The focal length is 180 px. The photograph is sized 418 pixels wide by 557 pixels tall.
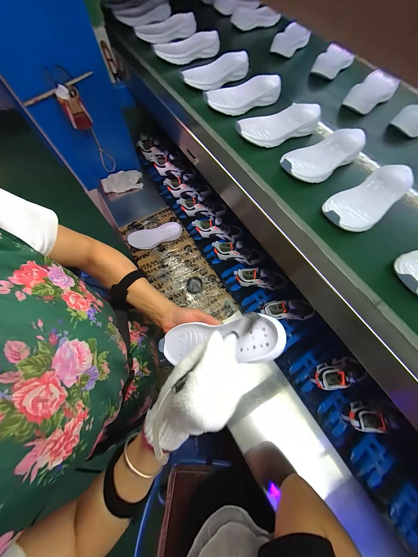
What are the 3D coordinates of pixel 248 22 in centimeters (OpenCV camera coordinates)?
(13.8, -88.8, 62.4)

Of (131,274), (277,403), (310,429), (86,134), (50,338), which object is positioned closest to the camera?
(50,338)

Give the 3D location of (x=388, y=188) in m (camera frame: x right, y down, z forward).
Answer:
(0.355, -0.177, 0.355)

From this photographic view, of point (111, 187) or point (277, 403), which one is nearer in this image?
point (111, 187)

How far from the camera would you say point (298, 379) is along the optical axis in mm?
616

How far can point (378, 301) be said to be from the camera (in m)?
0.297

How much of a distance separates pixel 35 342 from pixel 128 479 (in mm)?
240

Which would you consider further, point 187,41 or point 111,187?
point 111,187

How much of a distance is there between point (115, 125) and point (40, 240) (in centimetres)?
84.5

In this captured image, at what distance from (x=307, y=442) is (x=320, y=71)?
158.7 cm

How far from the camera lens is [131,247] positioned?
0.725 metres

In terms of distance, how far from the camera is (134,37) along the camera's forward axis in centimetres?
60.4

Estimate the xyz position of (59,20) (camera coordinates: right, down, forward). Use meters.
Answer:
(-0.466, -0.806, 0.561)

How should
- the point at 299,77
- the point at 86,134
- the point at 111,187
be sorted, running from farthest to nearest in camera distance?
the point at 111,187 → the point at 86,134 → the point at 299,77

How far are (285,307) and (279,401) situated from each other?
935 mm

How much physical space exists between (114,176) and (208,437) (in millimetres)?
1272

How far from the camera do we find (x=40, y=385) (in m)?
0.151

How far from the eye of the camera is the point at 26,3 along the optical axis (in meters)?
0.552

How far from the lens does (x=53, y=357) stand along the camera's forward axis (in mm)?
166

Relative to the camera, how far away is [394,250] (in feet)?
1.074

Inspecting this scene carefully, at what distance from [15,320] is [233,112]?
0.590 m

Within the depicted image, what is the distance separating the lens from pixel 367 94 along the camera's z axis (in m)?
0.468

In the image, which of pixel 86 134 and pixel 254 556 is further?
pixel 86 134
